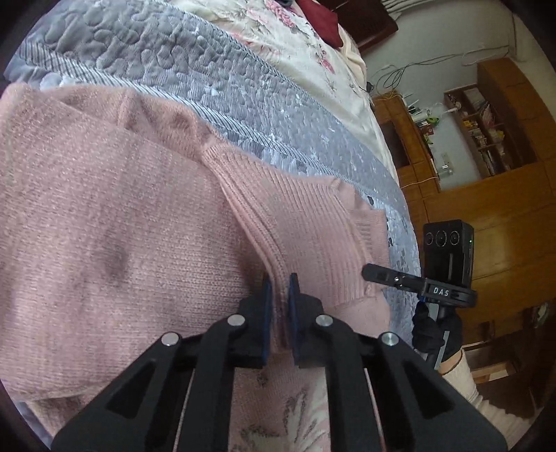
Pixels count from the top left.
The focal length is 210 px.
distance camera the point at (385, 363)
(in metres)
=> Looks like 0.057 m.
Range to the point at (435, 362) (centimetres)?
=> The point at (435, 362) sits about 19.9 cm away.
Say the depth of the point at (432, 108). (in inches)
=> It's about 68.2 in away.
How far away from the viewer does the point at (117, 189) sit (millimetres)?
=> The depth is 85 mm.
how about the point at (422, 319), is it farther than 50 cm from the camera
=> No
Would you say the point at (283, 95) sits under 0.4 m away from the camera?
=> Yes
